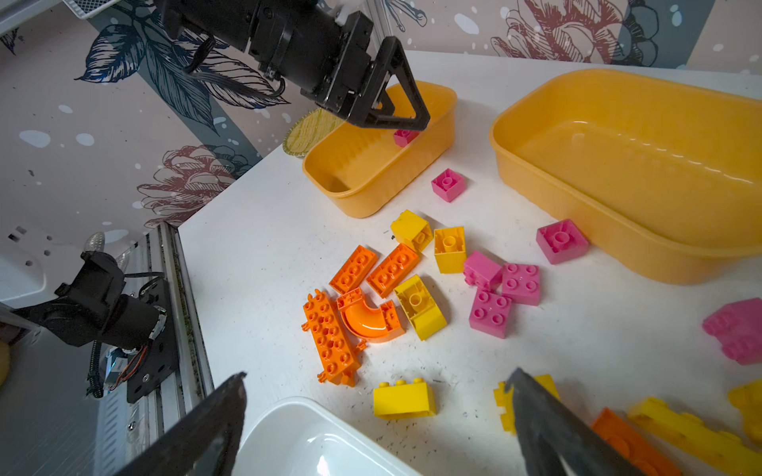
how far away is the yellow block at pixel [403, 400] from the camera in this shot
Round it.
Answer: 22 cm
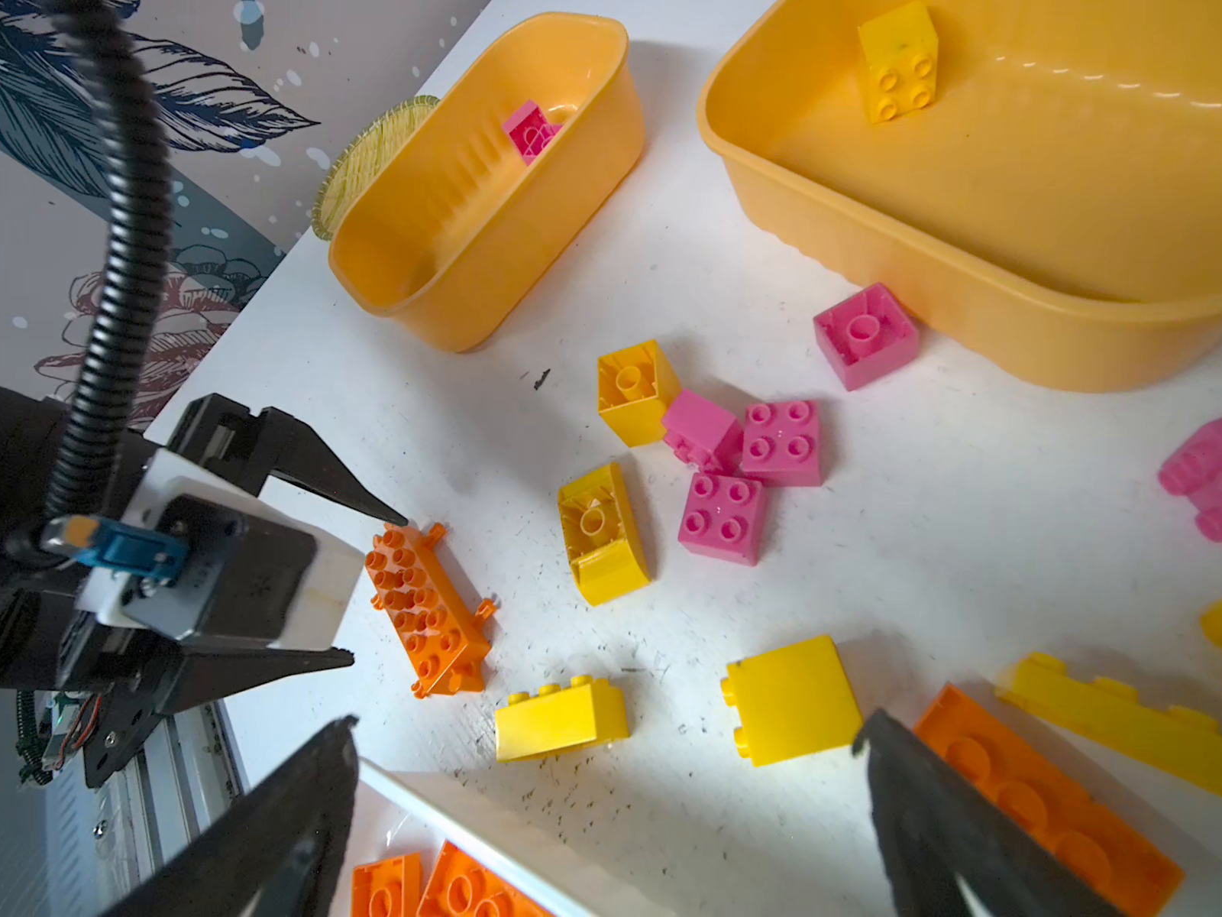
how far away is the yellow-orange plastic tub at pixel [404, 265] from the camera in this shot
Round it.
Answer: 44 cm
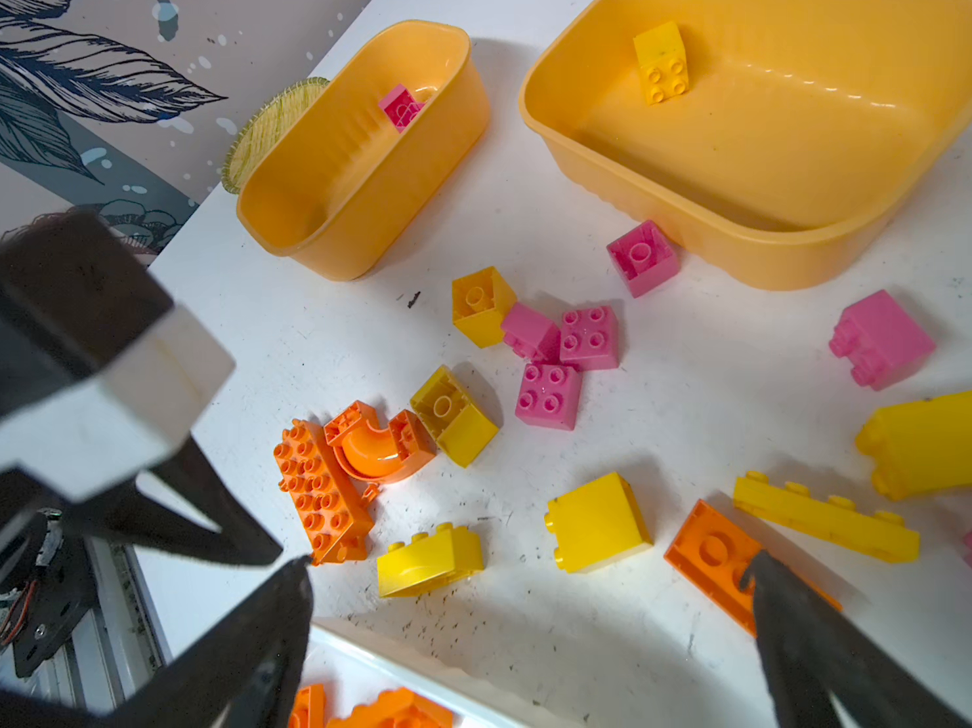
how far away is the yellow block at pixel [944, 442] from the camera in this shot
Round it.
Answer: 17 cm
